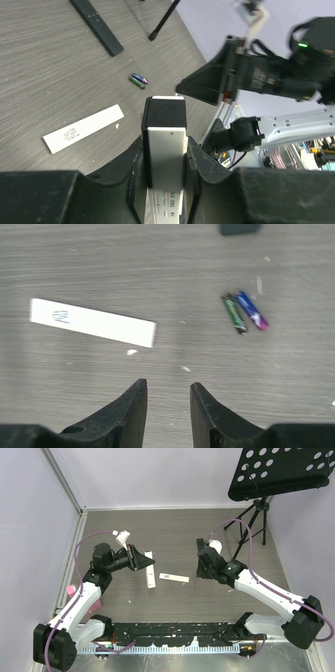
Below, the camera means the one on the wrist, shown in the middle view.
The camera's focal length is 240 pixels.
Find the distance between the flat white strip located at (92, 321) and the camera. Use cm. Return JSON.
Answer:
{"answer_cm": 28.0}
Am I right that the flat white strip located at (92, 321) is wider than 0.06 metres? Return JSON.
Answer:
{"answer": false}
